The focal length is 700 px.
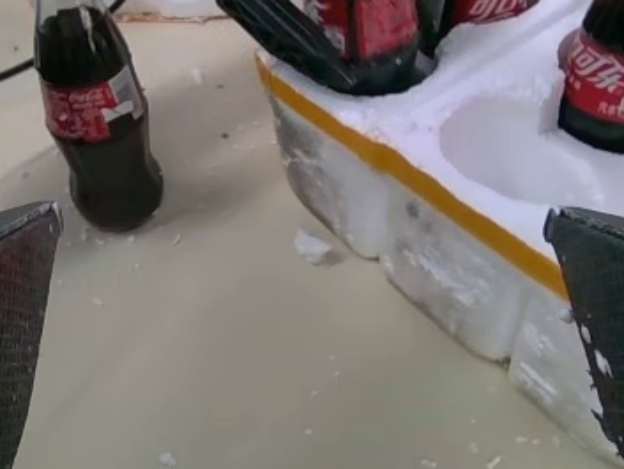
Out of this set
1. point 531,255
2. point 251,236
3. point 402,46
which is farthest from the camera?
point 251,236

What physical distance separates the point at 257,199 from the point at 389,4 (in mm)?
158

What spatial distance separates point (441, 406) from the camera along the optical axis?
34.2 cm

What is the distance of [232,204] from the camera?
0.424 meters

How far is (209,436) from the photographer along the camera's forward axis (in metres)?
0.331

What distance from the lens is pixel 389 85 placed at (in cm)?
32.9

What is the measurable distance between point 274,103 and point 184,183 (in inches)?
4.24

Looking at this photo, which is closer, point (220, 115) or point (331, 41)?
point (331, 41)

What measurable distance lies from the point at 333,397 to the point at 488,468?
0.073m

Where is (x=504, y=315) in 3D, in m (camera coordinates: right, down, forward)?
(0.077, 0.032, 0.303)

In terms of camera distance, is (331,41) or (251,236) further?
(251,236)

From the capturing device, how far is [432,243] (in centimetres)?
31.4

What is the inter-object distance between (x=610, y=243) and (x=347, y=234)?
0.285 metres

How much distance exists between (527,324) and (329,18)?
153 millimetres

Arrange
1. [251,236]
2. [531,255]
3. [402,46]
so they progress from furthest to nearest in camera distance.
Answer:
[251,236] > [402,46] > [531,255]

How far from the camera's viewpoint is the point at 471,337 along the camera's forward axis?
1.089ft

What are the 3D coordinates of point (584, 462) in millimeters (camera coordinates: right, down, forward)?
(114, 96, 324)

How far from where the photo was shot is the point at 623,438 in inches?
3.59

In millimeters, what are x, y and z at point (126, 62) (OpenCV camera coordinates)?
(-95, -89, 346)

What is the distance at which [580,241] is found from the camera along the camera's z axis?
0.330 feet

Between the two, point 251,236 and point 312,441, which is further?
point 251,236

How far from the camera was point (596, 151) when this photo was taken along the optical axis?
0.335m

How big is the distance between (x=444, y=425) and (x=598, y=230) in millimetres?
256
